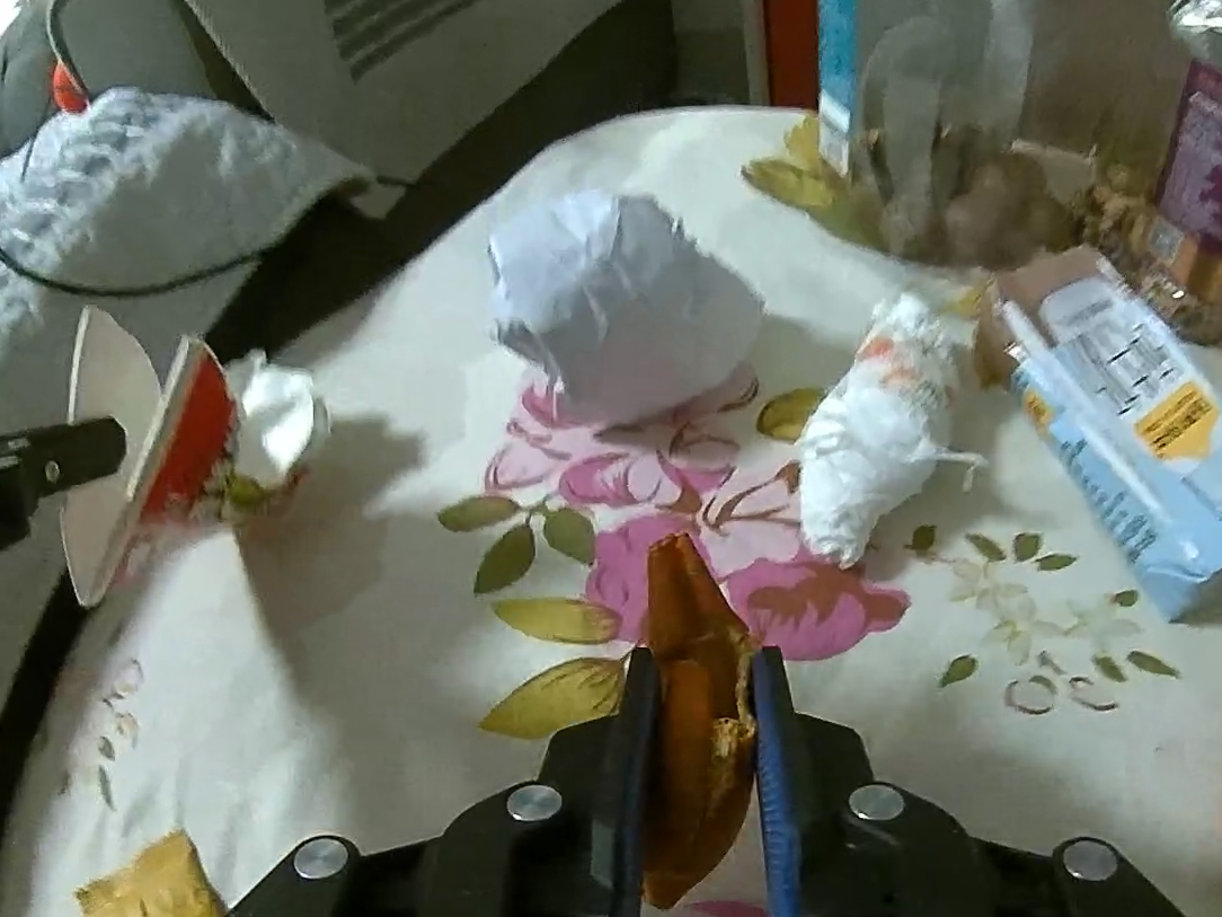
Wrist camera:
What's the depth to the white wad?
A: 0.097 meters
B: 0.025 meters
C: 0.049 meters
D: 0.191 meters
D
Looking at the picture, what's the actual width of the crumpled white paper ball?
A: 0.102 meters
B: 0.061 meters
B
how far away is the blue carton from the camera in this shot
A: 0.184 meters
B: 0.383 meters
A
